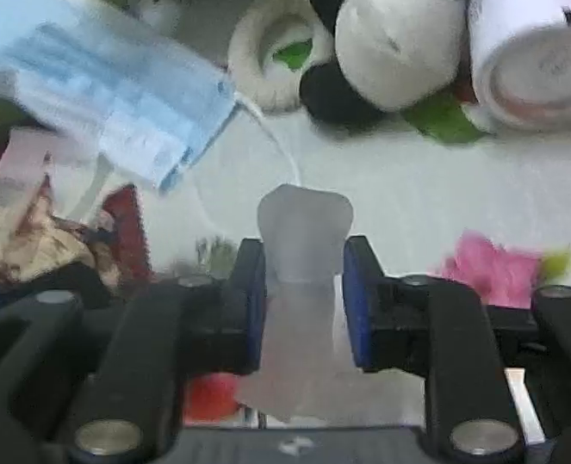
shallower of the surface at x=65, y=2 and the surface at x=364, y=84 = surface at x=364, y=84
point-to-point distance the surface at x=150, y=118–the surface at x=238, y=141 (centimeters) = 4.7
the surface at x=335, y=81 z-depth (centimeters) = 25.6
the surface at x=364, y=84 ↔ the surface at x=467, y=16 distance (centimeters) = 4.8
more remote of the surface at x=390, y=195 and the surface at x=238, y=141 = surface at x=238, y=141
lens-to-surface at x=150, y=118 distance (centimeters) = 29.8
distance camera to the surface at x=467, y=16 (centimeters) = 22.8
